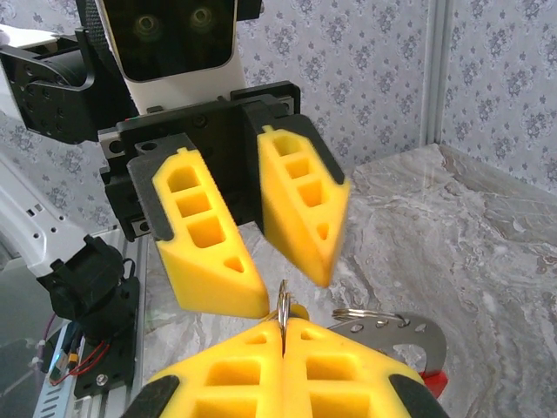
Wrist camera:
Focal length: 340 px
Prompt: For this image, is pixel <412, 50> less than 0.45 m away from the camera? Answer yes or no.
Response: No.

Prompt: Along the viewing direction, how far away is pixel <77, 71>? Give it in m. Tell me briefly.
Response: In camera coordinates, pixel <77, 71> has a depth of 0.229 m.

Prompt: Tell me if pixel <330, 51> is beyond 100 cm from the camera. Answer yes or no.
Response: No.

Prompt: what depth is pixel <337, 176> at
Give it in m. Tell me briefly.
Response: Seen from the camera, pixel <337, 176> lies at a depth of 0.131 m.

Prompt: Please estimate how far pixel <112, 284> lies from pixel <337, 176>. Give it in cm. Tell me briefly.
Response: The vector from pixel <112, 284> to pixel <337, 176> has a length of 40.9 cm.

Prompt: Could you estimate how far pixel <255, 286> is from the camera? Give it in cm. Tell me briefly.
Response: In camera coordinates, pixel <255, 286> has a depth of 10.2 cm.

